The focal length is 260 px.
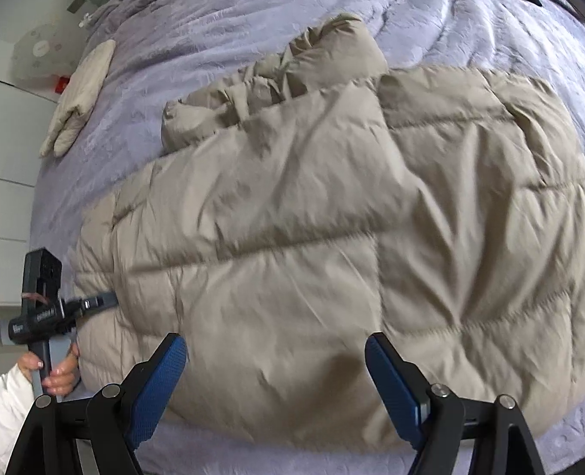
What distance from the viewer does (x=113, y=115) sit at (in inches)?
17.49

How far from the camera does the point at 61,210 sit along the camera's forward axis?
493 mm

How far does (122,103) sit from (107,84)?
0.252m

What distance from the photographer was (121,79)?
48.5 cm

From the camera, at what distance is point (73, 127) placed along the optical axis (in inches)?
20.14

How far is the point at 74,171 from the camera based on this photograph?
0.487m

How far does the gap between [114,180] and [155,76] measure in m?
0.232

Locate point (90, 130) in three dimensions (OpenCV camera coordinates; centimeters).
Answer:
(-52.4, -30.5, 49.5)

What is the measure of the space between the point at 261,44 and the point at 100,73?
24.97 inches

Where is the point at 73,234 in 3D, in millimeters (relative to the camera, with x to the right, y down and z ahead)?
(-498, -22, 440)

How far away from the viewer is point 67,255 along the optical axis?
43.9cm

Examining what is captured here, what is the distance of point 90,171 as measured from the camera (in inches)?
17.29

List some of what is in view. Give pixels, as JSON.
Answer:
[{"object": "lavender plush bed cover", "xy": [238, 31]}, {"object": "beige quilted puffer jacket", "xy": [325, 249]}]

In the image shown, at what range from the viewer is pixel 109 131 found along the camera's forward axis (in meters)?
0.434
